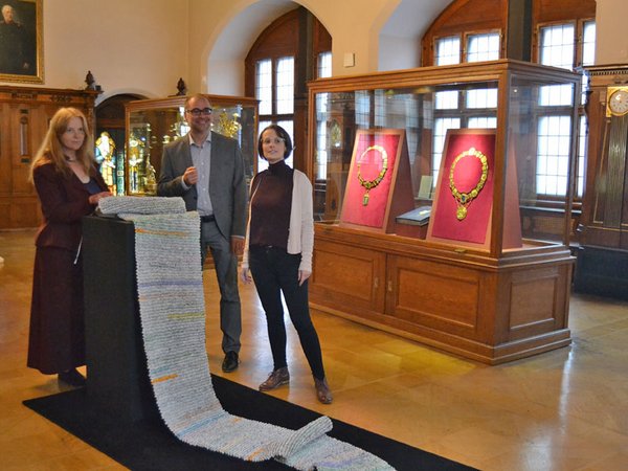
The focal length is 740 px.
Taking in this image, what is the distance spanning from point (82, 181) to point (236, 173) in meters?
0.97

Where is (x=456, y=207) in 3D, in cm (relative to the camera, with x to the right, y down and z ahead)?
(105, -20, 545)

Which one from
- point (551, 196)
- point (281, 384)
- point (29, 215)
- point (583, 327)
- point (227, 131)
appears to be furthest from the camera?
point (29, 215)

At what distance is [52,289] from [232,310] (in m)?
1.13

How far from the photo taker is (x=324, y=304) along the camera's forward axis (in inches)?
258

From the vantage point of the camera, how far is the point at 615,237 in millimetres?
7609

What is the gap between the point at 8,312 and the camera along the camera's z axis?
253 inches

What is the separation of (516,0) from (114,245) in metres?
7.33

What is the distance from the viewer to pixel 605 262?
7.62m

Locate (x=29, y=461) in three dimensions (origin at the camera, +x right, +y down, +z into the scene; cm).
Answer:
(-130, 103, 338)

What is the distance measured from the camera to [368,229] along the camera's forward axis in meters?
6.17

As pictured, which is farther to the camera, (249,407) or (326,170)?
(326,170)

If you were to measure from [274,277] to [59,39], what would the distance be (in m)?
10.1

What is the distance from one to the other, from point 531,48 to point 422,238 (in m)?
4.74

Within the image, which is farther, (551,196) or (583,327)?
(583,327)

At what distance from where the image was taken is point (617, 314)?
680 centimetres

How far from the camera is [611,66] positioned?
7.42 metres

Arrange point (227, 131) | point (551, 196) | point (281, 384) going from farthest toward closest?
point (227, 131) → point (551, 196) → point (281, 384)

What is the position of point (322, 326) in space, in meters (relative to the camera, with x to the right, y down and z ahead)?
(0.07, 0.74, 6.01)

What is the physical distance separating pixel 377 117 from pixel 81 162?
2.74m

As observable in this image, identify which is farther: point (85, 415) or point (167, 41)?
point (167, 41)

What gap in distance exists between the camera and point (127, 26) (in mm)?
13305

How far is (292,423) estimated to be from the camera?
383cm
